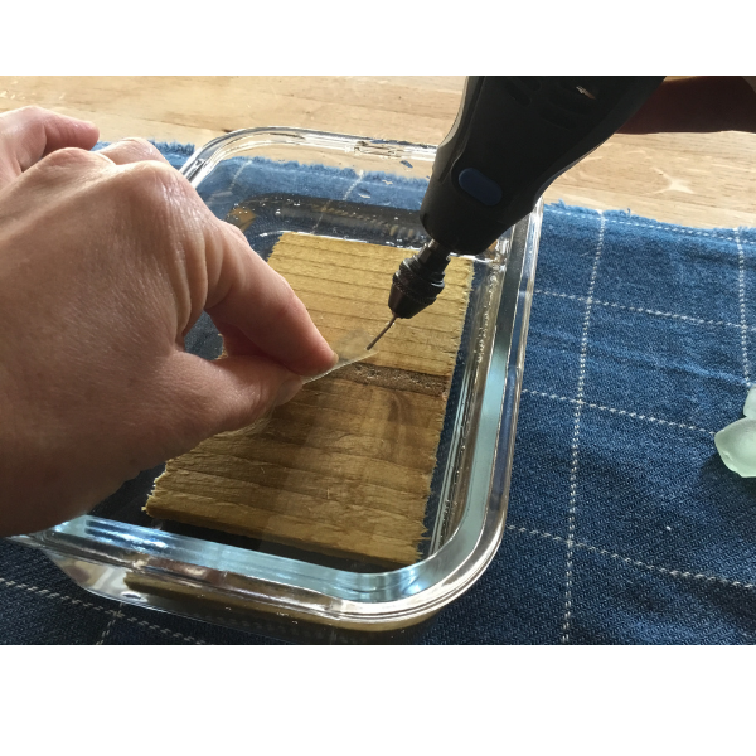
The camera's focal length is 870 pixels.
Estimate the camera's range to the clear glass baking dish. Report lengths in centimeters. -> 32.6
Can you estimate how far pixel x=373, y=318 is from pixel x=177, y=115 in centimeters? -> 19.9
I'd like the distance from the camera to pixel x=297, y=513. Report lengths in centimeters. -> 31.6
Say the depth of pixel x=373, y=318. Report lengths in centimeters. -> 36.9
